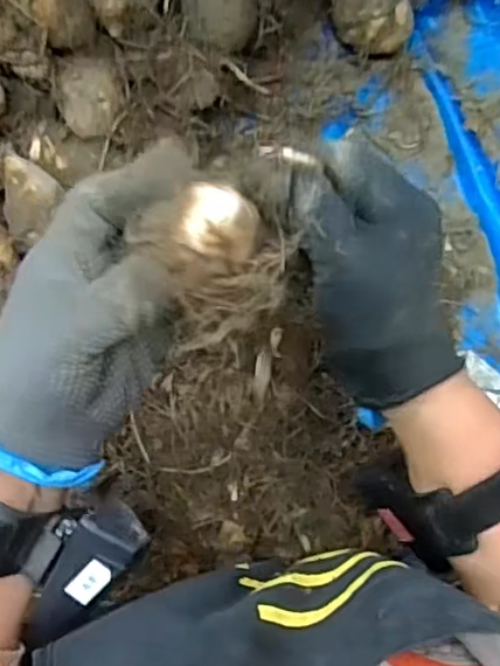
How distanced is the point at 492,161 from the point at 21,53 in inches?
12.08

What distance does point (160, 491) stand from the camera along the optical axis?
0.440 meters

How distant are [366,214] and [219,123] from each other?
20.2cm

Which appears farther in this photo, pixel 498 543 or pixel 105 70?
pixel 105 70

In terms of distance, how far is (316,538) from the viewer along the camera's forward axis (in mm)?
450

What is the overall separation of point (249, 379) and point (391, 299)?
138mm

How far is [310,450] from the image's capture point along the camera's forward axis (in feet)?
1.479

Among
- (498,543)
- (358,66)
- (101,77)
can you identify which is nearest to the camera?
(498,543)

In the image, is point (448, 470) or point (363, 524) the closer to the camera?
point (448, 470)

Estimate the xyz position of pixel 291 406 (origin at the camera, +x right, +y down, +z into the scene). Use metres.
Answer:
(0.026, 0.048, 0.447)

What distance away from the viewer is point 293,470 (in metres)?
0.444

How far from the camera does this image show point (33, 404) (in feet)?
1.013

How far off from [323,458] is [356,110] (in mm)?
235

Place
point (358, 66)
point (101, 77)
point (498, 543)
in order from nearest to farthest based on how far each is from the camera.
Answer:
point (498, 543)
point (101, 77)
point (358, 66)

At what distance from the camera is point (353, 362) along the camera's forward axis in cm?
32.6

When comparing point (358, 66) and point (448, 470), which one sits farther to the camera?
point (358, 66)

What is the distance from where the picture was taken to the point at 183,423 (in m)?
0.446

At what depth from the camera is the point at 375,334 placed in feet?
1.056

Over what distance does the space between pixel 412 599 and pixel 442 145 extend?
359 millimetres

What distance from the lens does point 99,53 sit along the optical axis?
44.6 centimetres

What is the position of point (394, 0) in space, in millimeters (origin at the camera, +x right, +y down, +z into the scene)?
(88, -199, 489)

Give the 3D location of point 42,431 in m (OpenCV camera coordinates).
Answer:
(-0.092, 0.045, 0.310)

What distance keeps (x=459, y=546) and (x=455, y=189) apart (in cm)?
26.7
